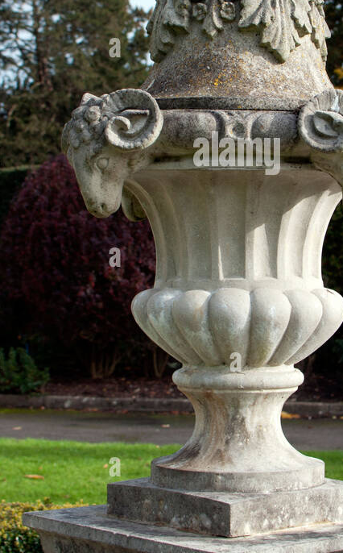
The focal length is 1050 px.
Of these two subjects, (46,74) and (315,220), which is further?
(46,74)

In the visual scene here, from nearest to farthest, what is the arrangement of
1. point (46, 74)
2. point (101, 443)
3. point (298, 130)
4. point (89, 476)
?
point (298, 130) → point (89, 476) → point (101, 443) → point (46, 74)

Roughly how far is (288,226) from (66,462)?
5.31m

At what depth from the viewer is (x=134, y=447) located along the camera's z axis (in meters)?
9.07

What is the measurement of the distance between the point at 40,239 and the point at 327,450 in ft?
19.2

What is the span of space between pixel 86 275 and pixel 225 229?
10243 mm

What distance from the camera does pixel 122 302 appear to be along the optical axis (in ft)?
44.1

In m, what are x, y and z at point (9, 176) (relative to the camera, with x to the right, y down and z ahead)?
(-2.71, -1.68, 17.72)

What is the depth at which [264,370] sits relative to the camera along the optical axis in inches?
130

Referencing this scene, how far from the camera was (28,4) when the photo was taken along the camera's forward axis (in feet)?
98.2

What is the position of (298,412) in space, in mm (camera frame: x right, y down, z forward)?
(1473, 1570, 12287)

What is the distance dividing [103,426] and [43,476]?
12.7 feet

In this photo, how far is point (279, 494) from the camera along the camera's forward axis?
10.5 ft

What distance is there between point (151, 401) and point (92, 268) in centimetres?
187

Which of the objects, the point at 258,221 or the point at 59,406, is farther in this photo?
the point at 59,406

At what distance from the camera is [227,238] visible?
3.31 m

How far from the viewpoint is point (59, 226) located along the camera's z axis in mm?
13537

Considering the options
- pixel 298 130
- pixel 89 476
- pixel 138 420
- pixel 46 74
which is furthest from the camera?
pixel 46 74

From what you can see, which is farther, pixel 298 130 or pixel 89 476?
pixel 89 476

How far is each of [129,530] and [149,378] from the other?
11.1 meters

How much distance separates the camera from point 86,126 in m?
3.20

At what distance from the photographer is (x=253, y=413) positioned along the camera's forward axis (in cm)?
337

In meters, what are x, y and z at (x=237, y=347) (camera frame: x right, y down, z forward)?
(0.20, 0.22, 3.23)
